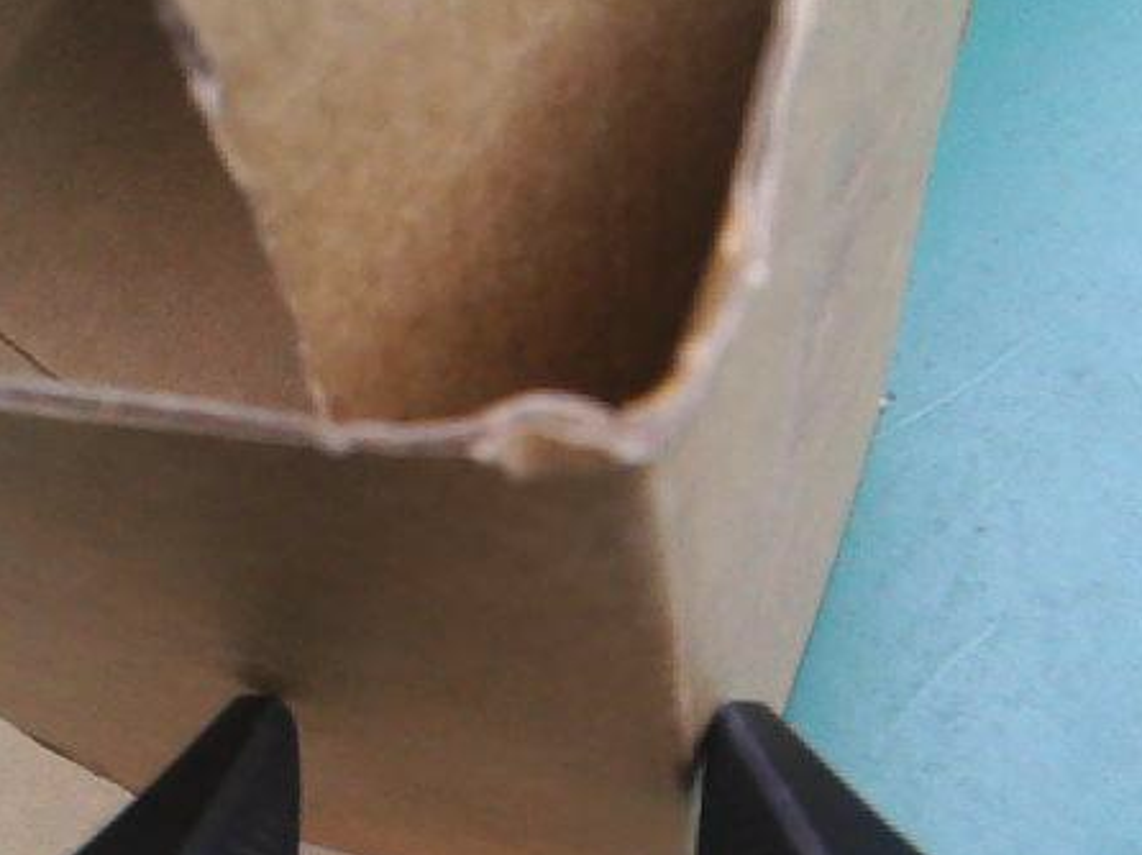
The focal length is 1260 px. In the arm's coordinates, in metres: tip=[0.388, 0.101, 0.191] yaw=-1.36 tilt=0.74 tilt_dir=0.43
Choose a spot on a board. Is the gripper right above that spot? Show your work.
Board: pixel (436, 543)
Spot straight below the gripper: (521, 805)
Error right in the image ~ 0.004 m
Error up in the image ~ 0.010 m
Image right, in the arm's axes = (cos(yaw), sin(yaw)) = (cos(-1.36), sin(-1.36)) = (0.209, -0.978)
Image up, in the arm's axes = (-sin(yaw), cos(yaw)) = (0.978, 0.209)
Move = error right * image right + error up * image up = 0.004 * (0.209, -0.978) + 0.010 * (0.978, 0.209) = (0.011, -0.002) m
New position = tip + move = (0.388, 0.101) + (0.011, -0.002) = (0.399, 0.099) m
Length of the move = sqrt(0.011**2 + (-0.002)**2) = 0.011 m
Lined up (within 0.02 m)? 0.011 < 0.02, so yes
